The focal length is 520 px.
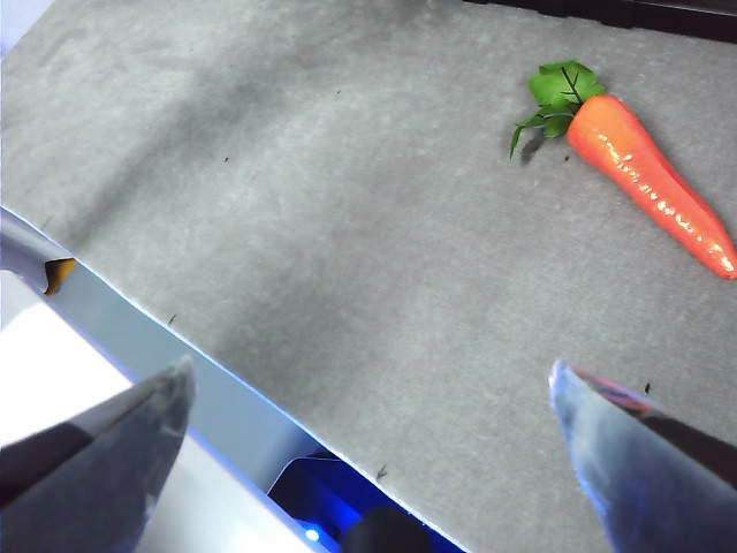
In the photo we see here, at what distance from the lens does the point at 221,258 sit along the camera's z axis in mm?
439

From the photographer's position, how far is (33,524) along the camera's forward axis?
76mm

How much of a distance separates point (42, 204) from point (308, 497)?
66.4cm

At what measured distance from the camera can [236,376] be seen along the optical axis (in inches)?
15.22

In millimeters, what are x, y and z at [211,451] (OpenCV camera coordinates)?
(-121, 128, 379)

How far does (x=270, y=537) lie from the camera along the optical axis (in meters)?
0.33

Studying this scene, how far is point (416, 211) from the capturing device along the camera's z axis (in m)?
0.39

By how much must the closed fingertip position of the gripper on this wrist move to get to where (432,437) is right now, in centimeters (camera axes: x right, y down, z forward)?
(3.4, 7.5, 18.8)

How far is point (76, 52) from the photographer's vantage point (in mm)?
668

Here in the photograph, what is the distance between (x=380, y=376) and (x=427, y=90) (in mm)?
245

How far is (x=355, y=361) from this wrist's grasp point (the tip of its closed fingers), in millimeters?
229

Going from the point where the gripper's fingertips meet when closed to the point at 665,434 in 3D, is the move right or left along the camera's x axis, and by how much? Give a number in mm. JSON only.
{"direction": "right", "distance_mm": 52}

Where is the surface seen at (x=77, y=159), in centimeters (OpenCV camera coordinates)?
(-32.7, -12.6, 56.9)

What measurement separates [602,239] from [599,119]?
76 millimetres

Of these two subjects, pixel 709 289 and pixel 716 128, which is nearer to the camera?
pixel 709 289

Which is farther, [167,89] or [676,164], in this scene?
[167,89]

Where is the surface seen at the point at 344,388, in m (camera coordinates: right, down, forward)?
(-0.022, 0.078, 0.354)

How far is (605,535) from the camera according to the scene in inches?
10.72

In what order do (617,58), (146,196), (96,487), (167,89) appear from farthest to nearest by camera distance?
(167,89), (146,196), (617,58), (96,487)

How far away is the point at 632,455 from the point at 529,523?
8.43 inches

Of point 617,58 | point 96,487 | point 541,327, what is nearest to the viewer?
point 96,487

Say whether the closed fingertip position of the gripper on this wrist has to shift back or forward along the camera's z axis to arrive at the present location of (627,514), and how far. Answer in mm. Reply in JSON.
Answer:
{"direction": "back", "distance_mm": 31}

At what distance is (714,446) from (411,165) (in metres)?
0.34

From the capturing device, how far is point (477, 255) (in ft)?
1.19

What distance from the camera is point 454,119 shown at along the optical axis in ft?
1.37

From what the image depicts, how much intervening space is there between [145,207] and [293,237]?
17.3 cm

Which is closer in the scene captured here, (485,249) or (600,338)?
(600,338)
